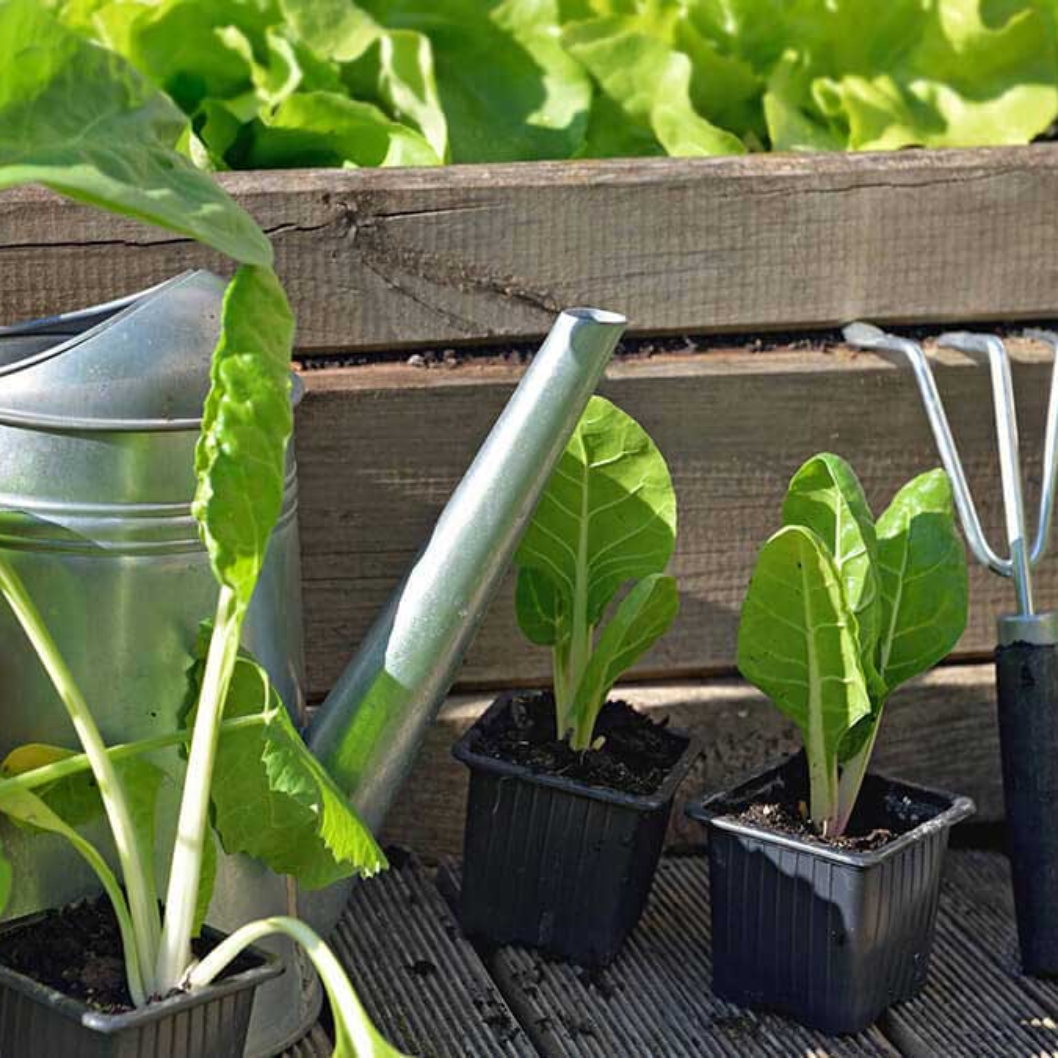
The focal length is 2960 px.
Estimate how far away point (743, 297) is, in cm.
115.6
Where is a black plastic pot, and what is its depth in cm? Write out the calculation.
Pixel: (822, 905)
Edge pixels: (712, 949), (967, 814)
Size in pixels = √((967 - 712)² + (949 - 814)²) = 289 px
Physical size ≈ 10.2 cm
Distance from the camera = focal length · physical size / size in pixels = 2960 · 10.2 / 289 = 104.5 cm
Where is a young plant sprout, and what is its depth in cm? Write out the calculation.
Pixel: (850, 616)
Edge pixels: (807, 820), (845, 461)
Size in pixels = √((845 - 807)² + (820 - 461)²) = 361 px
Physical size ≈ 12.8 cm
Distance from the camera = focal length · physical size / size in pixels = 2960 · 12.8 / 361 = 105.0 cm
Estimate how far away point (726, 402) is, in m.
1.156
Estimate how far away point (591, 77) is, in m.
1.218
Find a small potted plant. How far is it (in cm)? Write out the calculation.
Pixel: (823, 804)
Edge pixels: (806, 1024), (851, 471)
Size in pixels = √((851 - 806)² + (1024 - 471)²) = 555 px
Physical size ≈ 19.7 cm
Distance from the camera = focal length · physical size / size in pixels = 2960 · 19.7 / 555 = 105.1 cm
